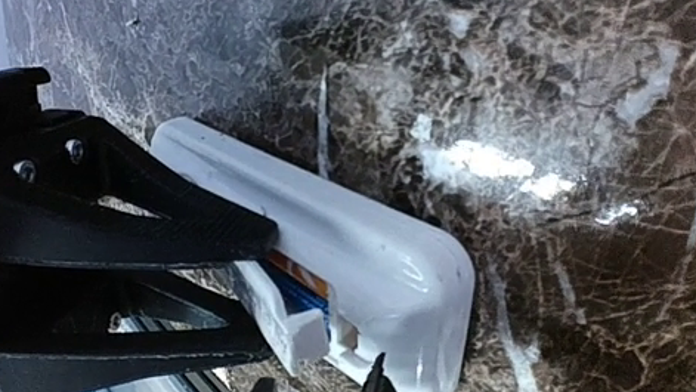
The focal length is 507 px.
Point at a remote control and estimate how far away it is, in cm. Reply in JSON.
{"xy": [363, 242], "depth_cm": 10.2}
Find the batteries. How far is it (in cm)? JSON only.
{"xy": [300, 288], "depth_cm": 10.9}
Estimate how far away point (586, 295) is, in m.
0.084
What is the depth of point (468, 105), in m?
0.096
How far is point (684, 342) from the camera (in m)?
0.069
